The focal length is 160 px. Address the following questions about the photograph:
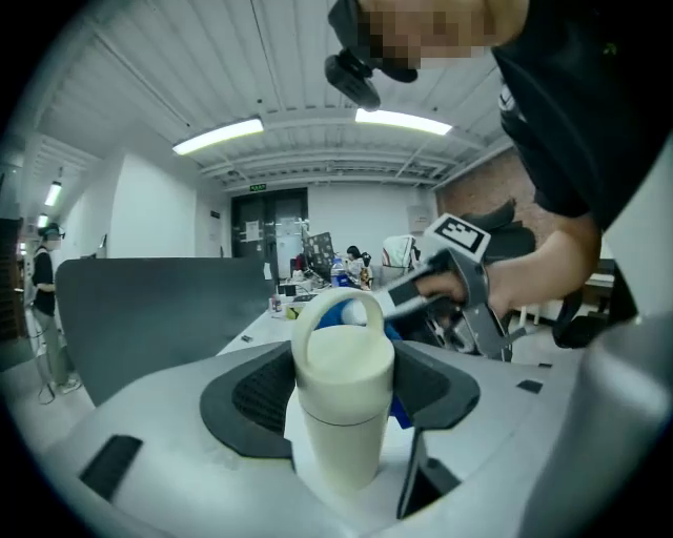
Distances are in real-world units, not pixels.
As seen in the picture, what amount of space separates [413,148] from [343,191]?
1.69m

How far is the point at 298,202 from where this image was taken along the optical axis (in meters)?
3.43

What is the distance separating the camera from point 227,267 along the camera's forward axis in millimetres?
389

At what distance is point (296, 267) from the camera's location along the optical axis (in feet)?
3.95

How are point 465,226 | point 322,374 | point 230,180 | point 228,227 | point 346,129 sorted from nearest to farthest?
1. point 322,374
2. point 465,226
3. point 346,129
4. point 230,180
5. point 228,227

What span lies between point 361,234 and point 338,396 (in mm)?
3503

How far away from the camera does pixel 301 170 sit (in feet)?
9.77

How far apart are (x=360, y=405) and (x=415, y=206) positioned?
4.10m

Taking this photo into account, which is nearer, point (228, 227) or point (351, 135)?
point (351, 135)

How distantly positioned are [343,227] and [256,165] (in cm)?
210.3

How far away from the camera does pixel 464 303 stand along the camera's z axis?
0.417 ft

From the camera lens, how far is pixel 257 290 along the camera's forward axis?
1.919 feet

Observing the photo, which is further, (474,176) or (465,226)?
(474,176)

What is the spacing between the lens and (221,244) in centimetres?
296.6

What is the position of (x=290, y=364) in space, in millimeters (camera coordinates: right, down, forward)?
(-28, 55, 77)

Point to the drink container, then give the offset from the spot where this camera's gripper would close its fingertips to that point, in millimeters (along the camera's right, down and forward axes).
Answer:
[339,406], offset (-9, 20, -44)

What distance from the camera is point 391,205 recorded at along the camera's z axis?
3443mm

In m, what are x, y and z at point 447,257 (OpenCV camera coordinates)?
(0.108, -0.007, 0.142)
